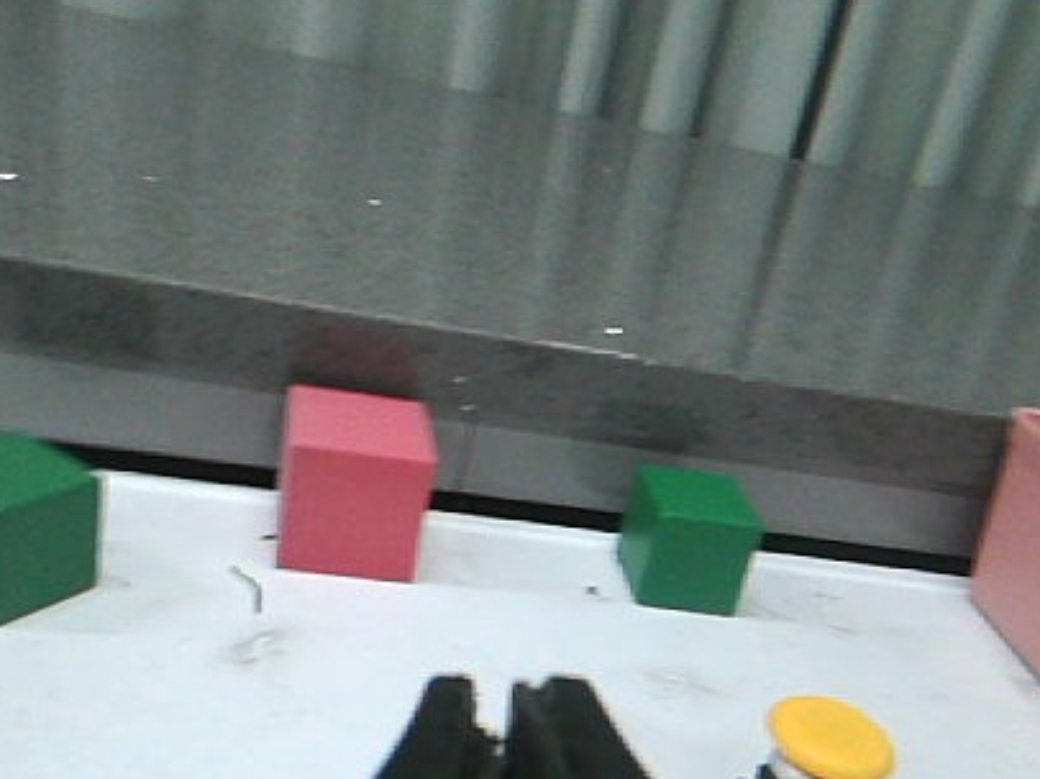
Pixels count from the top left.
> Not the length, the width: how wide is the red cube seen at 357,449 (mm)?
About 61 mm.
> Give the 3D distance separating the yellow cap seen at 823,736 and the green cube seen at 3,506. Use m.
About 0.284 m.
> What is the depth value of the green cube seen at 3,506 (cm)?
About 43.6 cm.
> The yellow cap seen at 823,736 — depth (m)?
About 0.375 m.
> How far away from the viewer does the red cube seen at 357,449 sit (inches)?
About 20.0 in.
